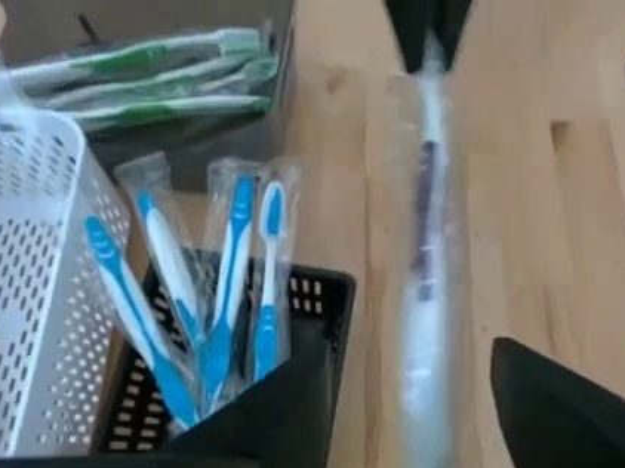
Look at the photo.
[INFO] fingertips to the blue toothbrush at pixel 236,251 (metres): 0.165
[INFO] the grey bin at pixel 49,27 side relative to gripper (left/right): left
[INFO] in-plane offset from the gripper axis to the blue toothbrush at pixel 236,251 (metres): left: 0.078; down: 0.021
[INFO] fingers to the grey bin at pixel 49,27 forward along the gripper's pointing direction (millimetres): 283
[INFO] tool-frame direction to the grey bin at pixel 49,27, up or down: up
